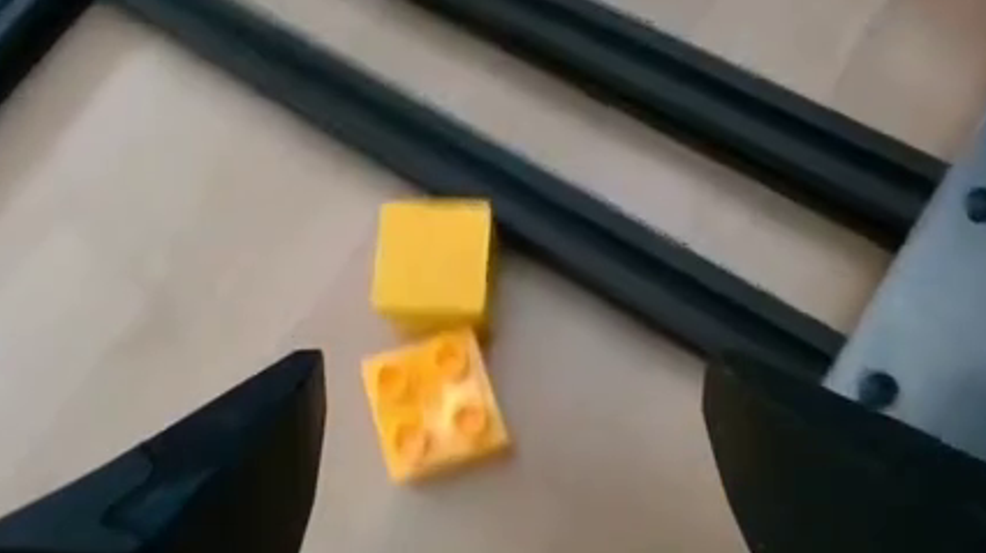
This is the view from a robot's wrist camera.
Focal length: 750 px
Viewing this photo on a small screen that starts at the top and scrolls down, which of the orange studded block seen at (440, 408) or the yellow cube seen at (431, 264) comes into view last? Answer: The orange studded block
If a banner gradually covered the image from the bottom up, which of the yellow cube seen at (431, 264) or the orange studded block seen at (440, 408) would be hidden first? Answer: The orange studded block
